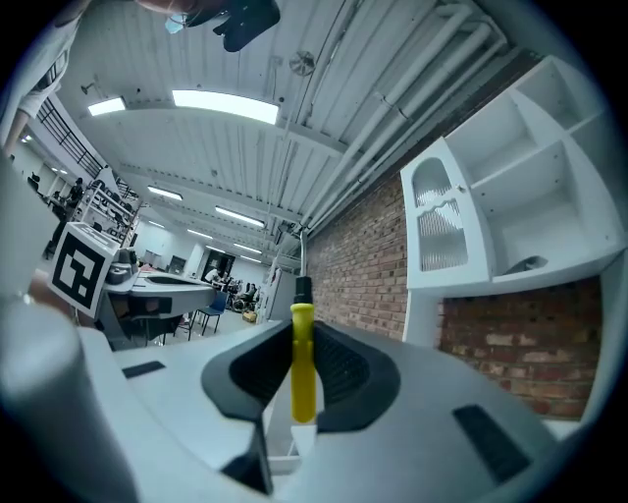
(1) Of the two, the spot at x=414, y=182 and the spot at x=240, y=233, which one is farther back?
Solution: The spot at x=240, y=233
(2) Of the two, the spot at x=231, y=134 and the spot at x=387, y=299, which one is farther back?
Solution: The spot at x=231, y=134
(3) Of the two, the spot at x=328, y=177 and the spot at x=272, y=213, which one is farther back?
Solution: The spot at x=272, y=213
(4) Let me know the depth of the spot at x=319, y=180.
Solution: 7.1 feet
